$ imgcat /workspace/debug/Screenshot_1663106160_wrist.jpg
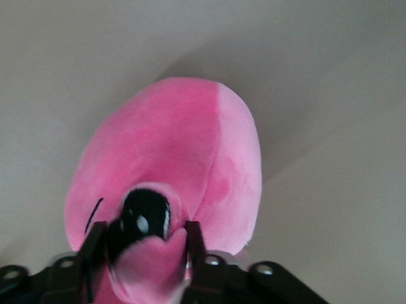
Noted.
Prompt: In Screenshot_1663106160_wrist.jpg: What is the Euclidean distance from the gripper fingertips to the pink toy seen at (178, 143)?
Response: 5.6 cm

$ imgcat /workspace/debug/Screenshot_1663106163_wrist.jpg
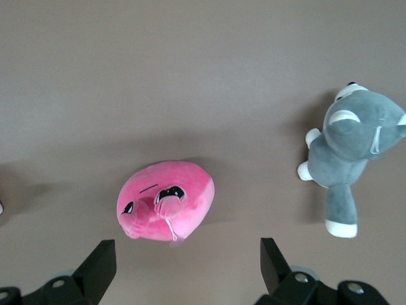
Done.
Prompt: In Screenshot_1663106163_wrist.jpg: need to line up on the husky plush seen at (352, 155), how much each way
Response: right by 26.1 cm, then up by 2.7 cm

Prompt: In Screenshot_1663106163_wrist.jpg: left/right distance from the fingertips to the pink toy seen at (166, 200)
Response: left by 4.2 cm

